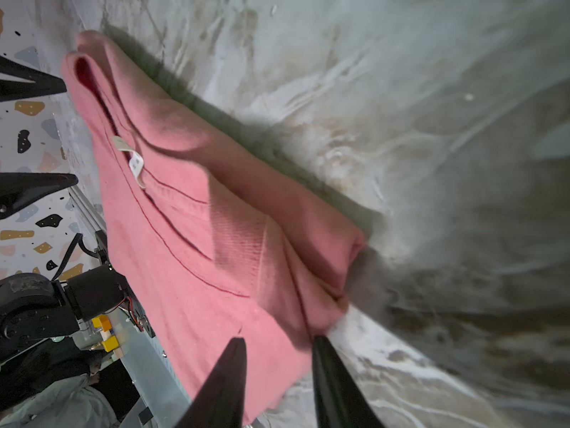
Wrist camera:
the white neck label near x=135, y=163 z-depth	16.4 cm
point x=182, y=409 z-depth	37.1 cm
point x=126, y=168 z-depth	18.7 cm
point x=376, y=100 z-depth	7.9 cm
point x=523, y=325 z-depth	7.1 cm
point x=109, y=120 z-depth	17.9 cm
